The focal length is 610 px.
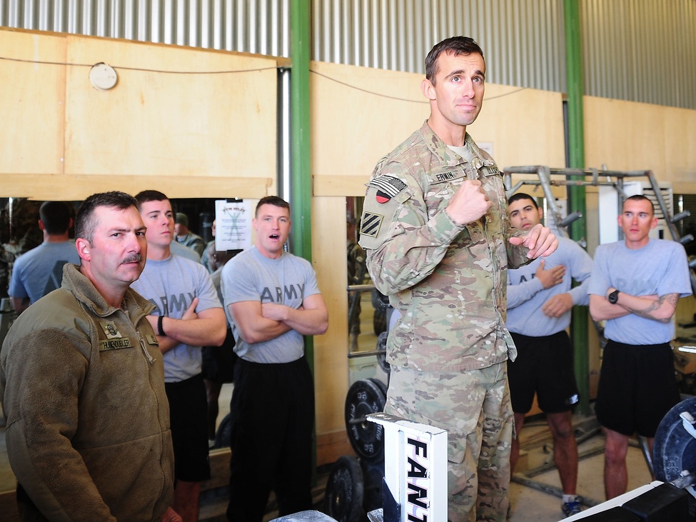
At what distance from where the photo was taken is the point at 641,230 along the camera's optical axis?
11.2ft

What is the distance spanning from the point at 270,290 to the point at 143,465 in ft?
5.10

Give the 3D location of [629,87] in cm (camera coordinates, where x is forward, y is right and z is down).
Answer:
(572, 265, -163)

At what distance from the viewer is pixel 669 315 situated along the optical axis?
10.7 feet

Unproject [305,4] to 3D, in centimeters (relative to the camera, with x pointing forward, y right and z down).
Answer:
(397, -28, -167)

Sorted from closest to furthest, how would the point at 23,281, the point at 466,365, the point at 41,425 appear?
the point at 41,425 < the point at 466,365 < the point at 23,281

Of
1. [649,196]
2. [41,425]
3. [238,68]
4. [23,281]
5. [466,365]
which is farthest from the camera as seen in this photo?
[649,196]

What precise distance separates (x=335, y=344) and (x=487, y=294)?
8.00 ft

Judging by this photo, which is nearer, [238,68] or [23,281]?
[23,281]

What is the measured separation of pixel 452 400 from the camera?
1807 mm

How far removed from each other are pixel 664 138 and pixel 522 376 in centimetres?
361

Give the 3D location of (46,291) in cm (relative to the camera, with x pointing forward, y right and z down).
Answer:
(329, -164, 17)

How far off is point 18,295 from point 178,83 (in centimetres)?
152

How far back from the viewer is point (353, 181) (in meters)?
4.25

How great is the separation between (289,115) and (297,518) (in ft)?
10.0

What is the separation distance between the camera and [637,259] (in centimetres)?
345

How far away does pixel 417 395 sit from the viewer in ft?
6.08

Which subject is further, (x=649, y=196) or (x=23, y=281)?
(x=649, y=196)

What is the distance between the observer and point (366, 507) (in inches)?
130

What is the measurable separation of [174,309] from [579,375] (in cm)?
380

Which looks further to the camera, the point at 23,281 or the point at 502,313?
the point at 23,281

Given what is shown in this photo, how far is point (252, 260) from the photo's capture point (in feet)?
10.6

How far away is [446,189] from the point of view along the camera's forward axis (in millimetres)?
1850
